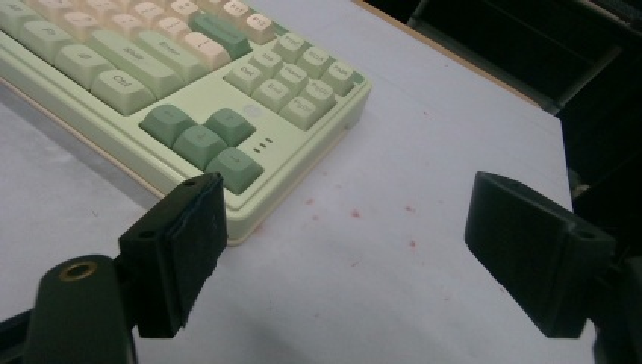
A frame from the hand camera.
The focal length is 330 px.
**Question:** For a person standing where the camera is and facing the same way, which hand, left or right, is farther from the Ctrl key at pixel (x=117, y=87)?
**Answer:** right

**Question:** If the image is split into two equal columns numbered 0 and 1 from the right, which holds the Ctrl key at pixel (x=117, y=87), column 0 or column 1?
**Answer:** column 1

